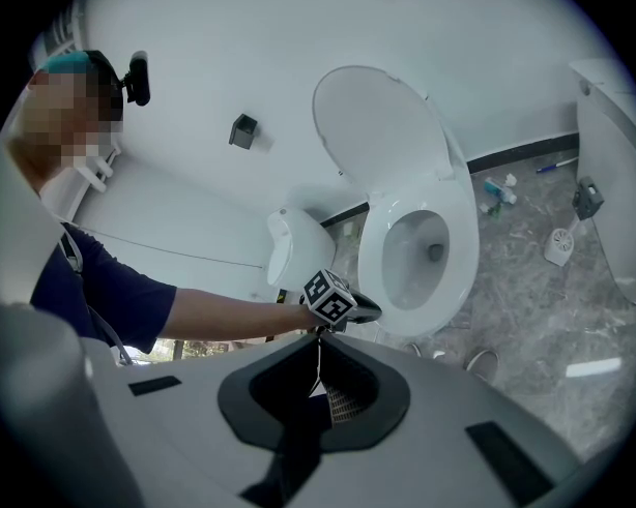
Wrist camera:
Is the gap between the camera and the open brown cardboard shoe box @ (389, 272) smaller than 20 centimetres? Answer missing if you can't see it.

missing

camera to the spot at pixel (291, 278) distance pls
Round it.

114 centimetres

